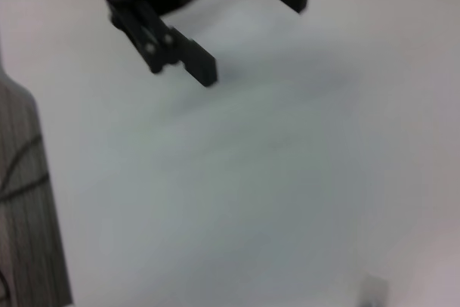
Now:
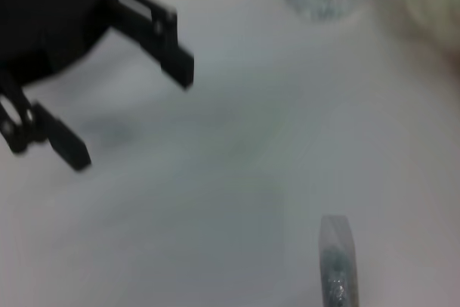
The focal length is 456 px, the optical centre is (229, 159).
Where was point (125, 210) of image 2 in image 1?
[227, 133]
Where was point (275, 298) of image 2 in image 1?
[376, 212]
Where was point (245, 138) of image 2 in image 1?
[342, 62]
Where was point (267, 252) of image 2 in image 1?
[367, 170]
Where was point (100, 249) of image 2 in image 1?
[206, 167]
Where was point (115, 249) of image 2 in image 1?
[219, 167]
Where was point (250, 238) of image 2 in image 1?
[349, 157]
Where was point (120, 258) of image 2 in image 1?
[224, 175]
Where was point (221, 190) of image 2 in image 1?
[319, 113]
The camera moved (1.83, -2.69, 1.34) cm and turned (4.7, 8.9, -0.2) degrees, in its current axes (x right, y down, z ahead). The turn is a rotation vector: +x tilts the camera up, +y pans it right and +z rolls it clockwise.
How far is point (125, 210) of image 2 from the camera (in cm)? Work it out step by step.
In image 1: (227, 133)
Lens distortion: small
With the camera's turn undone = (227, 133) rotated by (-4.7, -8.9, 0.2) degrees = (156, 170)
Parallax in y = 170 - 210 = -40 px
Pixels from centre = 170 - 159 = 11 px
Depth = (focal length * move down - pixels from centre * move ahead) / parallax = (456 * (-2.69) - 11 * 1.34) / (-40) = (-1226.64 - 14.74) / (-40) = -1241.38 / (-40) = 31.0 cm
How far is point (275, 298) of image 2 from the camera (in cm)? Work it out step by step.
In image 1: (376, 212)
Lens distortion: small
With the camera's turn undone = (376, 212) rotated by (-4.7, -8.9, 0.2) degrees = (302, 248)
Parallax in y = 248 - 298 = -50 px
Pixels from centre = 248 - 159 = 89 px
Depth = (focal length * move down - pixels from centre * move ahead) / parallax = (456 * (-2.69) - 89 * 1.34) / (-50) = (-1226.64 - 119.26) / (-50) = -1345.9 / (-50) = 26.9 cm
